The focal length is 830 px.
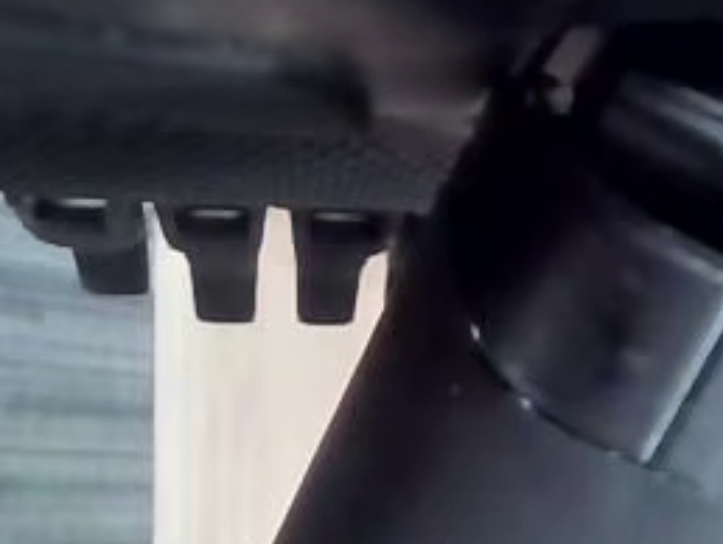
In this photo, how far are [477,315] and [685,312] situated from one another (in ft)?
0.04

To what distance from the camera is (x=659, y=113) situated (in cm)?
5.3

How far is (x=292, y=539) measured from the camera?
0.06 metres

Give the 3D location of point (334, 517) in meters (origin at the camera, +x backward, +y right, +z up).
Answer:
(-0.054, -0.002, -0.016)

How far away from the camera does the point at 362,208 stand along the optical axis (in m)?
0.09

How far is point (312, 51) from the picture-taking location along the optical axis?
0.179ft

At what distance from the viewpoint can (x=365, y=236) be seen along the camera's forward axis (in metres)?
0.12

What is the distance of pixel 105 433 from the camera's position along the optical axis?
0.63 metres

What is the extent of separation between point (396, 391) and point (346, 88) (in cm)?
2.1

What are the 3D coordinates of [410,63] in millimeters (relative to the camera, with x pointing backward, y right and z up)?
(-56, 3, 13)

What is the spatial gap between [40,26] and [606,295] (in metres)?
0.04

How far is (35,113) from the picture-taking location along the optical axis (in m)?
0.07

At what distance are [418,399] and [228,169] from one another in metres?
0.04

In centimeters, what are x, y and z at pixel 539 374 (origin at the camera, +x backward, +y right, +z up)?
(-4.9, 1.0, -0.6)

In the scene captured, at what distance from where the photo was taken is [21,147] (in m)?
0.07

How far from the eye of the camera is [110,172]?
8.1 centimetres
